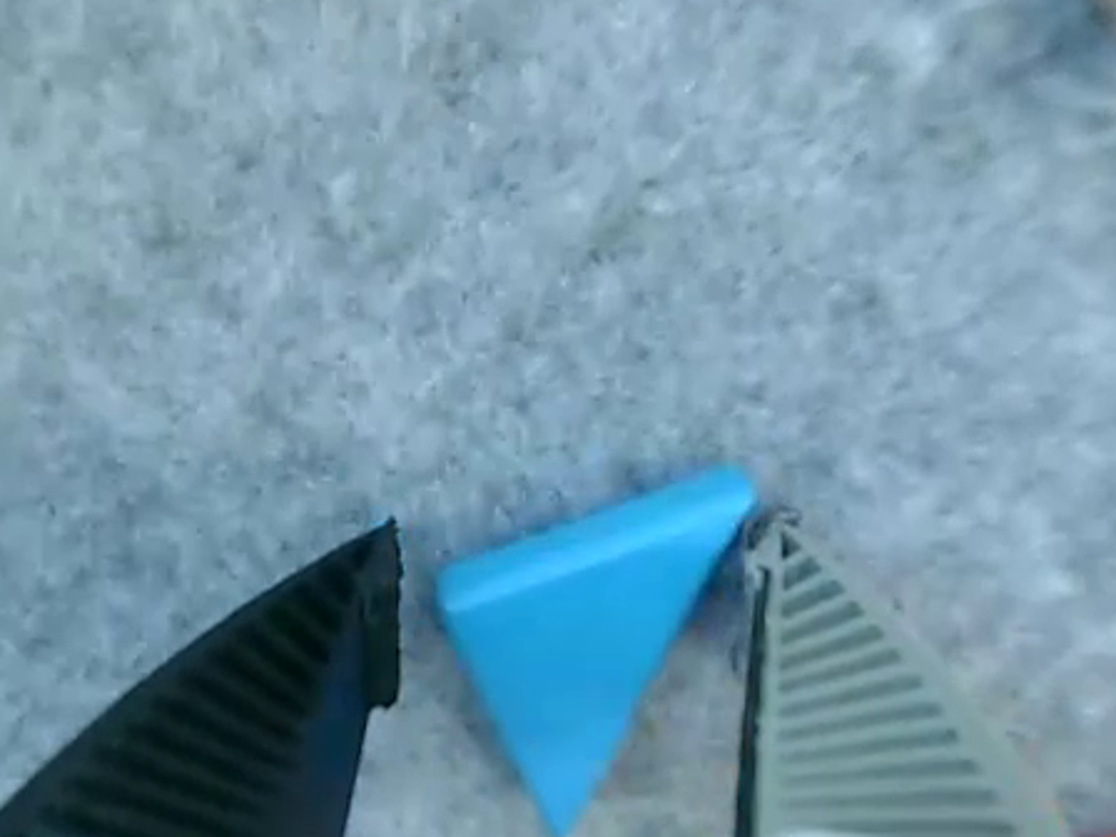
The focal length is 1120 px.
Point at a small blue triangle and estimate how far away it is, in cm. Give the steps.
Position in the image: (569, 624)
Endpoints: (476, 555), (662, 661)
Size in the image = sqrt((662 - 476)^2 + (661 - 555)^2) = 214 px
True size ≈ 2.2 cm
Depth = focal length * true size / size in the image = 1120 * 2.2 / 214 = 11.5 cm
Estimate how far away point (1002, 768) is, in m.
0.084
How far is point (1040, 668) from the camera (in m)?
0.125
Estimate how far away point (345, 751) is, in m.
0.106
